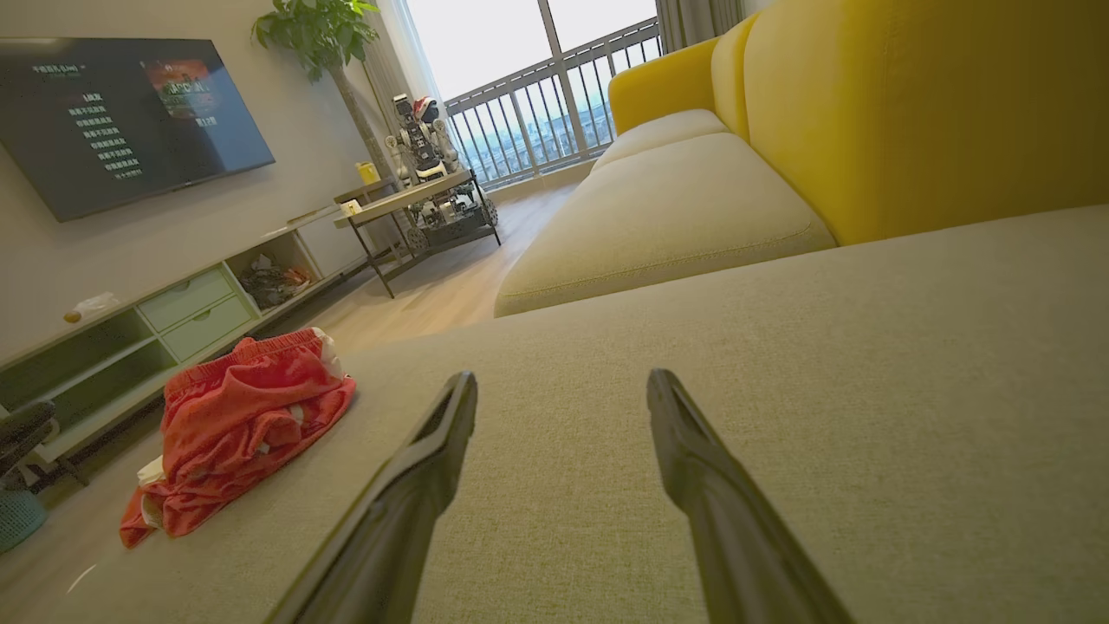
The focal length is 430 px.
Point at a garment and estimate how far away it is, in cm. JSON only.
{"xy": [238, 416], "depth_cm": 36.9}
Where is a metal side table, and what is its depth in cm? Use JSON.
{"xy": [414, 196], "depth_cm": 211.0}
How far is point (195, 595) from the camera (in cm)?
30.4
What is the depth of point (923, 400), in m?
0.232
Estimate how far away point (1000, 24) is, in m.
0.396
